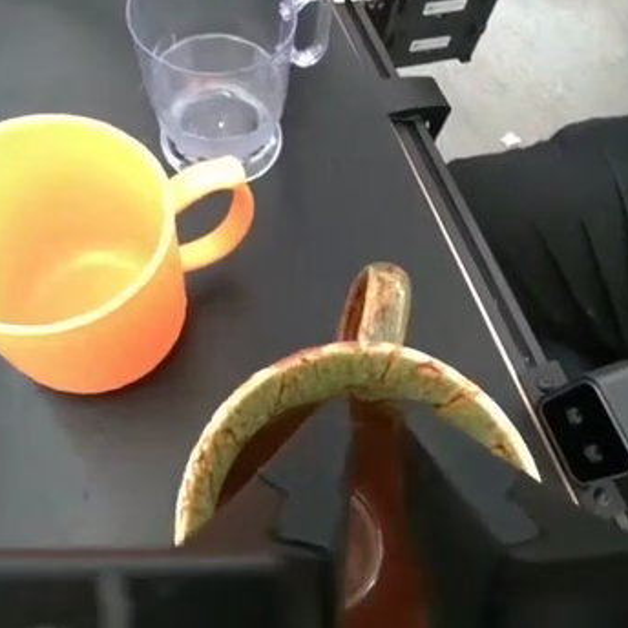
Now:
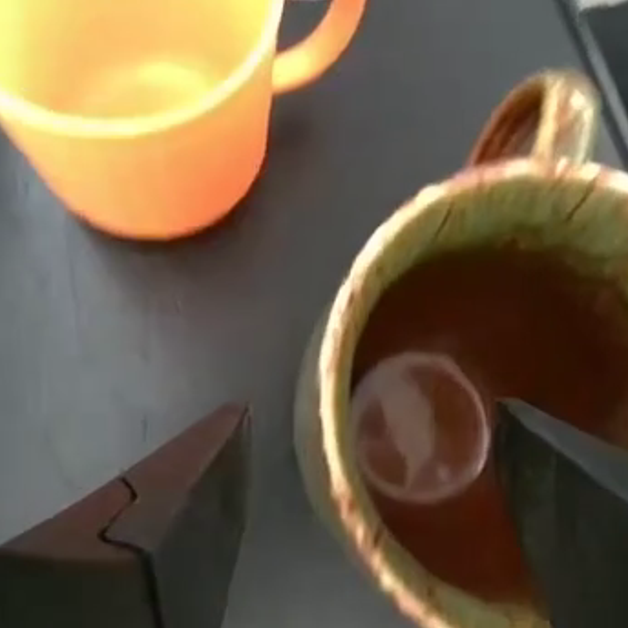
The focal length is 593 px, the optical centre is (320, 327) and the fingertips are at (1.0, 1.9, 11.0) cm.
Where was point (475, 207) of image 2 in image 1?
[305, 377]
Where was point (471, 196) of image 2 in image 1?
[299, 370]
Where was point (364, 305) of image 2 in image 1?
[218, 457]
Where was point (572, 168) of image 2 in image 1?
[373, 346]
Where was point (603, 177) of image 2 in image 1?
[398, 351]
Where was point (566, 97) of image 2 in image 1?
[382, 286]
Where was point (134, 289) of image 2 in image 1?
[83, 434]
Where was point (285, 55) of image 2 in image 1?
[190, 244]
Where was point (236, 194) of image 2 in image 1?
[166, 348]
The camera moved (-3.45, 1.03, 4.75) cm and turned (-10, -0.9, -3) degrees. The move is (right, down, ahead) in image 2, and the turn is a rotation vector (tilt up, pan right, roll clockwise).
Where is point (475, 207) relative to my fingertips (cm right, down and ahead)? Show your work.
In image 1: (305, 377)
Lens distortion: small
Without the rotation = (305, 377) rotated by (10, 0.9, 3) degrees = (314, 273)
Shift in x = 314 - 475 = -161 px
Pixels from centre = 314 - 320 = -6 px
Depth = (focal length * move right - pixels from centre * move ahead) / shift = (593 * (-3.45) - (-6) * 4.75) / (-161) = (-2045.85 - (-28.5)) / (-161) = -2017.35 / (-161) = 12.5 cm
Right of the camera = (x - centre x) * depth / focal length = (475 - 320) * 12.5 / 593 = 3.3 cm
Down from the camera = (y - centre y) * depth / focal length = (207 - 327) * 12.5 / 593 = -2.5 cm
From the fingertips = (right, down, depth) - fingertips = (3.3, -2.5, 12.5) - (1.0, 1.9, 11.0) = (2.3, -4.4, 1.5) cm
If I closed now, would that point be between the fingertips? no
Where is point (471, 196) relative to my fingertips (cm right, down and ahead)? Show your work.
In image 1: (299, 370)
Lens distortion: small
Without the rotation = (299, 370) rotated by (10, 0.9, 3) degrees = (309, 265)
Shift in x = 309 - 471 = -162 px
Pixels from centre = 309 - 320 = -11 px
Depth = (focal length * move right - pixels from centre * move ahead) / shift = (593 * (-3.45) - (-11) * 4.75) / (-162) = (-2045.85 - (-52.25)) / (-162) = -1993.6 / (-162) = 12.3 cm
Right of the camera = (x - centre x) * depth / focal length = (471 - 320) * 12.3 / 593 = 3.1 cm
Down from the camera = (y - centre y) * depth / focal length = (196 - 327) * 12.3 / 593 = -2.7 cm
From the fingertips = (right, down, depth) - fingertips = (3.1, -2.7, 12.3) - (1.0, 1.9, 11.0) = (2.1, -4.6, 1.3) cm
If I closed now, would that point be between the fingertips? no
